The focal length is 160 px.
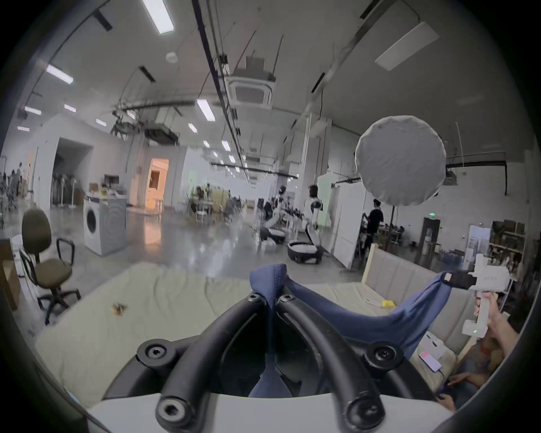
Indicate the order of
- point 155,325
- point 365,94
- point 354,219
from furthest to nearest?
point 365,94 > point 354,219 > point 155,325

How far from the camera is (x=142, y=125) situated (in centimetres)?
466.8

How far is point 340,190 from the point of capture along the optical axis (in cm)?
380.8

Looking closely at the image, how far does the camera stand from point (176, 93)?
4.615 m

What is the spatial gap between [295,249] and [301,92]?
5413 millimetres

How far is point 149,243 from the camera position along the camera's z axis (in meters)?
2.610

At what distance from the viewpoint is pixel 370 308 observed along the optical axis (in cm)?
85.3

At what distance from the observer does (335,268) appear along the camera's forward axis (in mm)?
2905

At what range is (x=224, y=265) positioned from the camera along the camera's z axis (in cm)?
249.0

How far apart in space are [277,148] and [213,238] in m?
6.243

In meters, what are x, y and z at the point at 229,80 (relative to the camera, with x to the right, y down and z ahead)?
(-0.794, -2.637, 2.289)

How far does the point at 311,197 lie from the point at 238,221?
441.8cm

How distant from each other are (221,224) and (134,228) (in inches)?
120.25

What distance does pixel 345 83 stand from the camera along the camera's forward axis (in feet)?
11.478

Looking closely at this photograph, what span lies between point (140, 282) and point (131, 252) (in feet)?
6.463

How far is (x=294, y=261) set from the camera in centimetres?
309.6

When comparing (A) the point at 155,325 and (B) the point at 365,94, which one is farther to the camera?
(B) the point at 365,94

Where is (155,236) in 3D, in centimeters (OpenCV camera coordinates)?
(-264.2, 44.2, 308.0)

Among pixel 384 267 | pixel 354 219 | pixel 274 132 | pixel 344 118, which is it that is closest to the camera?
pixel 384 267

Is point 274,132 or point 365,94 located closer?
point 365,94

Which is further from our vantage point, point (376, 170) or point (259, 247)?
point (259, 247)

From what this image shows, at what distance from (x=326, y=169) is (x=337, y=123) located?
235.6cm

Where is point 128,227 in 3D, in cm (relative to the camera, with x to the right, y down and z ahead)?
(-365.1, 26.9, 306.6)
